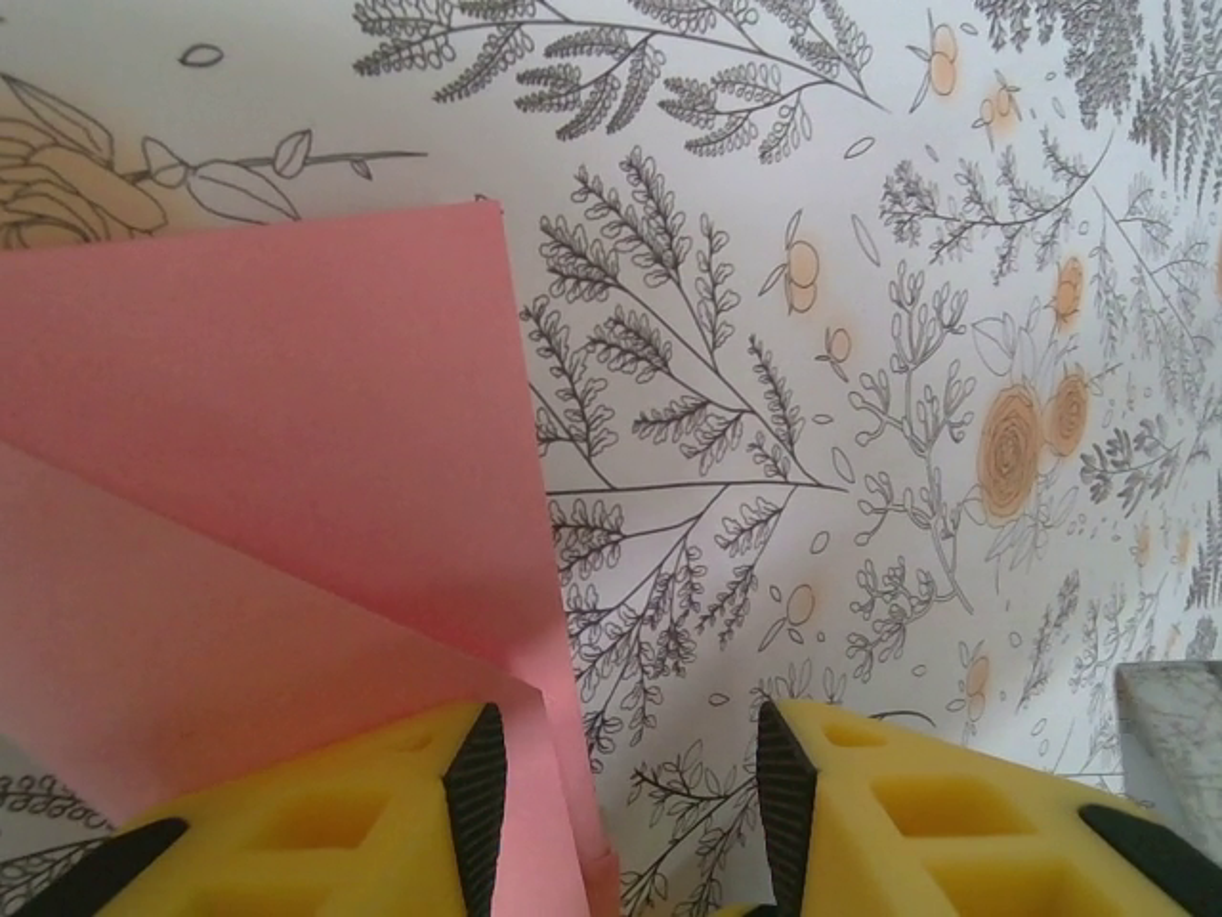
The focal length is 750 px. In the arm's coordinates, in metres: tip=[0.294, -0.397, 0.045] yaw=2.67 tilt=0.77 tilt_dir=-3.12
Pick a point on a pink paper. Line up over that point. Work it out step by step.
Pink paper: at (302, 390)
Where the gripper would land: (540, 682)
Error right in the picture ≈ -0.031 m
Error up in the picture ≈ 0.044 m
Picture right, in the arm's axes = (cos(yaw), sin(yaw)) = (cos(2.67), sin(2.67)) = (-0.891, 0.454)
Picture up, in the arm's axes = (-sin(yaw), cos(yaw)) = (-0.454, -0.891)
Move = error right · picture right + error up · picture up = -0.031 · (-0.891, 0.454) + 0.044 · (-0.454, -0.891) = (0.008, -0.053) m
New position = tip + move = (0.294, -0.397) + (0.008, -0.053) = (0.302, -0.450) m
Distance to move = √(0.008² + (-0.053)²) = 0.054 m
Lined up before moving (within 0.02 m)? 0.054 ≥ 0.02, so no
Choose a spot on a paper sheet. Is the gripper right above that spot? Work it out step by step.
Paper sheet: at (867, 266)
Where the gripper would land: (540, 682)
Error right in the picture ≈ 0.086 m
Error up in the picture ≈ 0.066 m
Picture right, in the arm's axes = (cos(yaw), sin(yaw)) = (cos(2.67), sin(2.67)) = (-0.891, 0.454)
Picture up, in the arm's axes = (-sin(yaw), cos(yaw)) = (-0.454, -0.891)
Move = error right · picture right + error up · picture up = 0.086 · (-0.891, 0.454) + 0.066 · (-0.454, -0.891) = (-0.107, -0.020) m
New position = tip + move = (0.294, -0.397) + (-0.107, -0.020) = (0.187, -0.417) m
Distance to move = √((-0.107)² + (-0.020)²) = 0.109 m
Lined up (within 0.02 m)? 0.109 ≥ 0.02, so no
